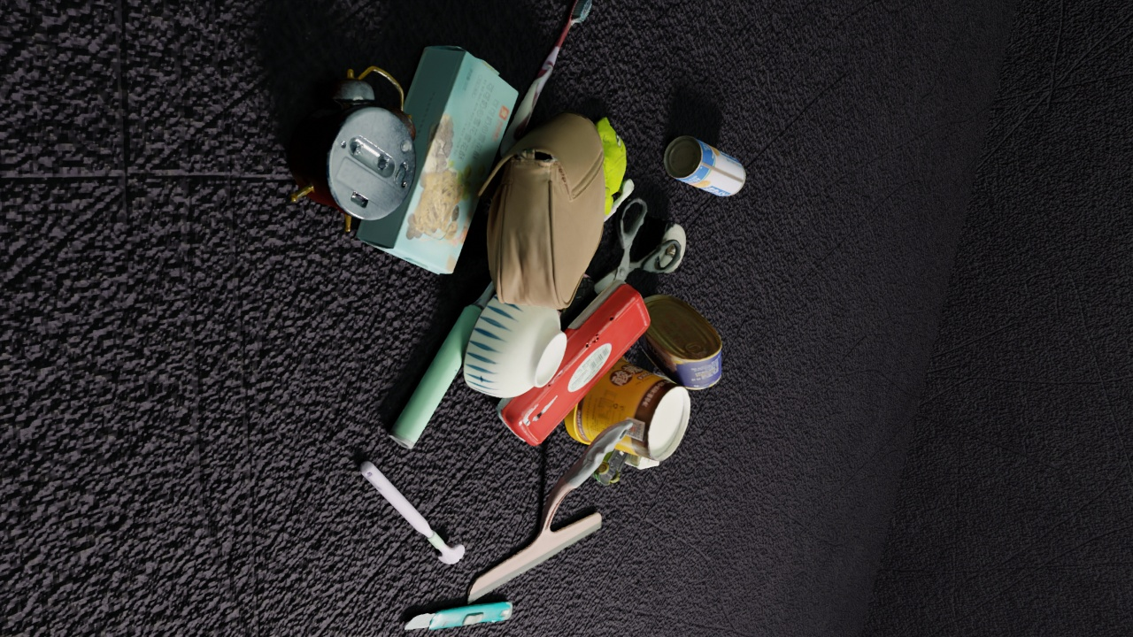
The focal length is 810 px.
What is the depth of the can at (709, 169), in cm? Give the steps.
Edges: (665, 149), (744, 185)
Physical size across the view ≈ 11.0 cm
Size in the image = sqrt((744 - 665)^2 + (185 - 149)^2) = 87 px
Depth = focal length * physical size / size in the image = 810 * 11.0 / 87 = 102.4 cm
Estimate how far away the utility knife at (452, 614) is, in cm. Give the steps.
Edges: (406, 623), (512, 610)
Physical size across the view ≈ 11.9 cm
Size in the image = sqrt((512 - 406)^2 + (623 - 610)^2) = 107 px
Depth = focal length * physical size / size in the image = 810 * 11.9 / 107 = 90.1 cm
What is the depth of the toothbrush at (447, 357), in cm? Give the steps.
Edges: (493, 286), (399, 444)
Physical size across the view ≈ 17.5 cm
Size in the image = sqrt((493 - 399)^2 + (444 - 286)^2) = 184 px
Depth = focal length * physical size / size in the image = 810 * 17.5 / 184 = 77.0 cm
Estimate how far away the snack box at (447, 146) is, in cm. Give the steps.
Edges: (477, 57), (403, 260)
Physical size across the view ≈ 18.0 cm
Size in the image = sqrt((477 - 403)^2 + (260 - 57)^2) = 216 px
Depth = focal length * physical size / size in the image = 810 * 18.0 / 216 = 67.5 cm
